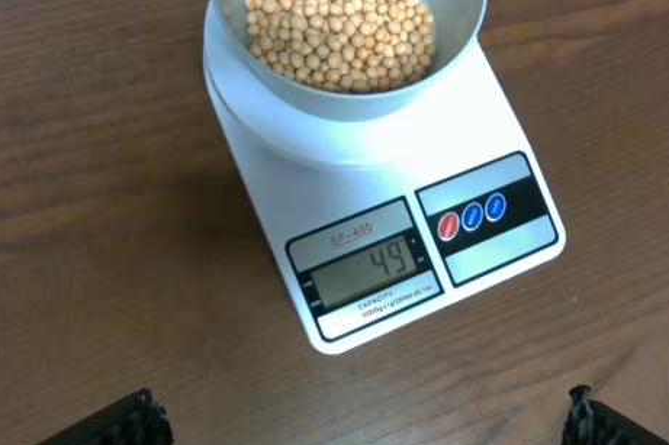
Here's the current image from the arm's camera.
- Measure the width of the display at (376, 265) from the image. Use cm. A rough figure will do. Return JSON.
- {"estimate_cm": 2}
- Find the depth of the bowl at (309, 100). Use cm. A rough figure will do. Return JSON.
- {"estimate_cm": 20}
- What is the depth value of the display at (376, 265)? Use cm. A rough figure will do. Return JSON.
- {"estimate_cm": 24}
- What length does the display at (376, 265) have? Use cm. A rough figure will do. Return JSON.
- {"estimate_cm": 5}
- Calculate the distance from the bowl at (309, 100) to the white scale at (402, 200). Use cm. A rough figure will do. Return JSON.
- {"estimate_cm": 7}
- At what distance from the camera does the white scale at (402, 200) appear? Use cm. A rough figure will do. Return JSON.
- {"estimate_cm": 25}
